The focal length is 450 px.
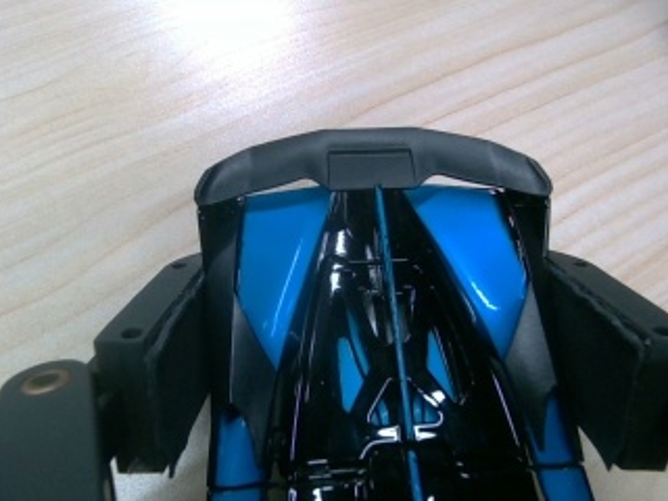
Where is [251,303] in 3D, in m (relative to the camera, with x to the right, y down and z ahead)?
(-0.014, 0.009, 0.077)

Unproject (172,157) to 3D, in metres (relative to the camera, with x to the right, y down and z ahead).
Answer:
(-0.046, -0.026, 0.128)

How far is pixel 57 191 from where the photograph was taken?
0.12 meters

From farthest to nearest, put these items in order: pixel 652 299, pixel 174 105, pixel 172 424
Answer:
pixel 174 105 > pixel 652 299 > pixel 172 424

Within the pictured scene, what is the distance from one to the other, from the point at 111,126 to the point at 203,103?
0.090 ft

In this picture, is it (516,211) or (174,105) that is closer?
(516,211)

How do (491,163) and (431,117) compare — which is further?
(431,117)

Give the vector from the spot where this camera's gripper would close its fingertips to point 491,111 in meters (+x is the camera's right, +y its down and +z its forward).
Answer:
(0.041, -0.051, 0.029)

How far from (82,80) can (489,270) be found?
0.442 ft

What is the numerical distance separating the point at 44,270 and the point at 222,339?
63 millimetres

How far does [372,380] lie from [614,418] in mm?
36

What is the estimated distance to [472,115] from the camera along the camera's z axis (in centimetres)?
14.2

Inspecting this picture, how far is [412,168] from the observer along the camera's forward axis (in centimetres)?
8.0

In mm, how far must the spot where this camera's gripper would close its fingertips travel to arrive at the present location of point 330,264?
37

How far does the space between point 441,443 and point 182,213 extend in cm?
8.6

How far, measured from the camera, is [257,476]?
7.0cm

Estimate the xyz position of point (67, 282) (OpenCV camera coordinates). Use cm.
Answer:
(-6.5, 0.8, 11.0)

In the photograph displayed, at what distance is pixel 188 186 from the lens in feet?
0.41

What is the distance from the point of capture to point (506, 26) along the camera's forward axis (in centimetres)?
16.3

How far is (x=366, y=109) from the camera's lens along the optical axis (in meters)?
0.14

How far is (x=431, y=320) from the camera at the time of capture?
7.5 centimetres

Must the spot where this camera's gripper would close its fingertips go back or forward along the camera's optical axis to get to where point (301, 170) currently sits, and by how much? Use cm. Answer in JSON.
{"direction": "back", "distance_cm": 3.3}

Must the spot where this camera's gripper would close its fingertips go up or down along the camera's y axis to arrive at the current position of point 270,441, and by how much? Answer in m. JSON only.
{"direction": "down", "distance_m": 0.022}

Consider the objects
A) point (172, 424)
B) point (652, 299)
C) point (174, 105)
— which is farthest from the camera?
point (174, 105)

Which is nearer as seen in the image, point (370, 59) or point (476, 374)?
point (476, 374)

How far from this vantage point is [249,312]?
77mm

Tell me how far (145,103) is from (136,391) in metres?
0.10
